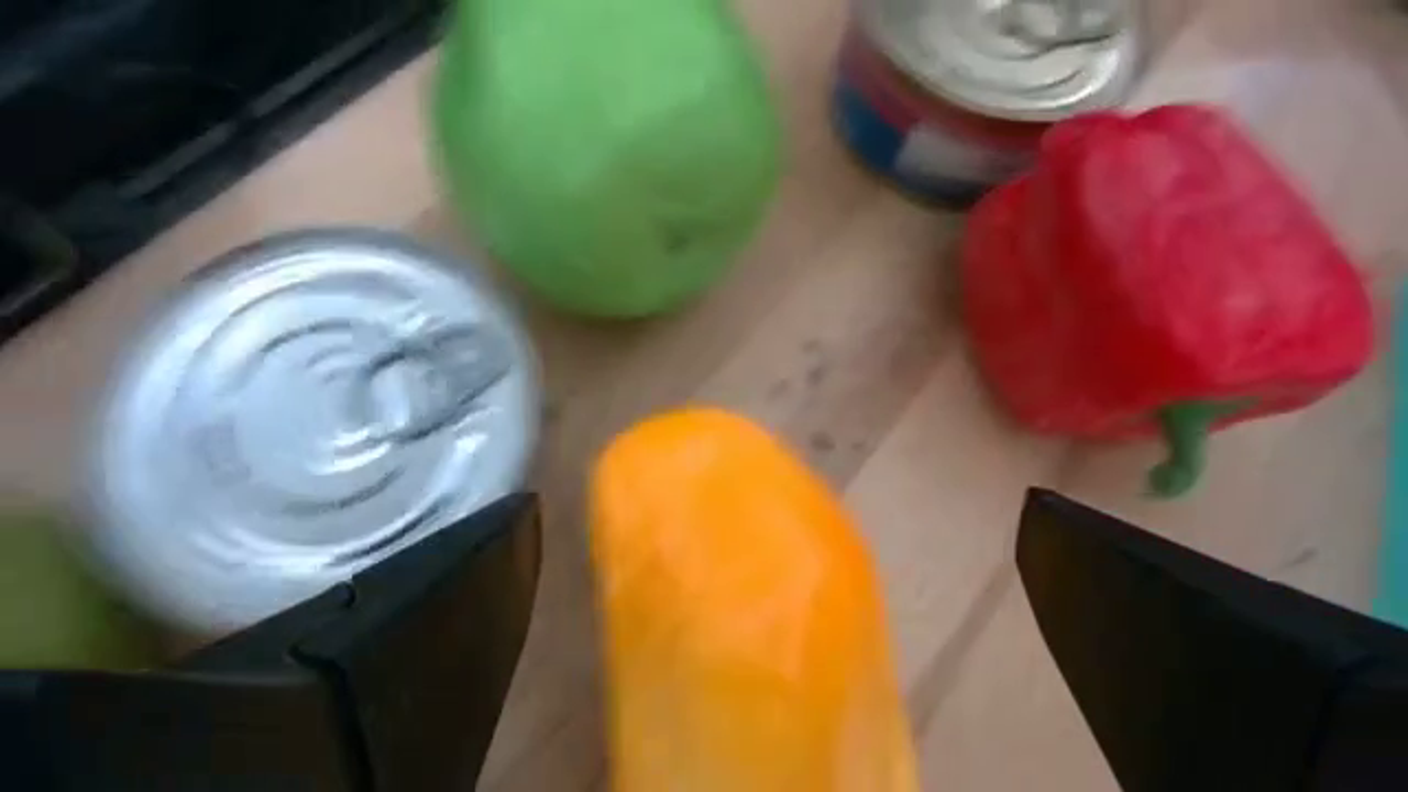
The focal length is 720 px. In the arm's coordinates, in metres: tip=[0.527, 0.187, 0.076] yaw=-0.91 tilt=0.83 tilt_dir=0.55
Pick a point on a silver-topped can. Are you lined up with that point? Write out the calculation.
Silver-topped can: at (309, 419)
Spot straight below the gripper: (764, 536)
Error right in the image ≈ -0.083 m
Error up in the image ≈ 0.022 m
Image right, in the arm's axes = (cos(yaw), sin(yaw)) = (cos(-0.91), sin(-0.91)) = (0.614, -0.790)
Image up, in the arm's axes = (-sin(yaw), cos(yaw)) = (0.790, 0.614)
Move = error right · image right + error up · image up = -0.083 · (0.614, -0.790) + 0.022 · (0.790, 0.614) = (-0.034, 0.079) m
New position = tip + move = (0.527, 0.187) + (-0.034, 0.079) = (0.493, 0.266) m
Distance to move = √((-0.034)² + 0.079²) = 0.086 m
Lined up (within 0.02 m)? 0.086 ≥ 0.02, so no
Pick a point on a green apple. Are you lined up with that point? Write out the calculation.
Green apple: at (606, 144)
Spot straight below the gripper: (764, 536)
Error right in the image ≈ -0.031 m
Error up in the image ≈ 0.068 m
Image right, in the arm's axes = (cos(yaw), sin(yaw)) = (cos(-0.91), sin(-0.91)) = (0.614, -0.790)
Image up, in the arm's axes = (-sin(yaw), cos(yaw)) = (0.790, 0.614)
Move = error right · image right + error up · image up = -0.031 · (0.614, -0.790) + 0.068 · (0.790, 0.614) = (0.035, 0.066) m
New position = tip + move = (0.527, 0.187) + (0.035, 0.066) = (0.562, 0.253) m
Distance to move = √(0.035² + 0.066²) = 0.075 m
Lined up (within 0.02 m)? 0.075 ≥ 0.02, so no
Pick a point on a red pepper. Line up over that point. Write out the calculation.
Red pepper: at (1164, 278)
Spot straight below the gripper: (764, 536)
Error right in the image ≈ 0.078 m
Error up in the image ≈ 0.050 m
Image right, in the arm's axes = (cos(yaw), sin(yaw)) = (cos(-0.91), sin(-0.91)) = (0.614, -0.790)
Image up, in the arm's axes = (-sin(yaw), cos(yaw)) = (0.790, 0.614)
Move = error right · image right + error up · image up = 0.078 · (0.614, -0.790) + 0.050 · (0.790, 0.614) = (0.087, -0.031) m
New position = tip + move = (0.527, 0.187) + (0.087, -0.031) = (0.614, 0.156) m
Distance to move = √(0.087² + (-0.031)²) = 0.092 m
Lined up before the move (within 0.02 m)? 0.092 ≥ 0.02, so no
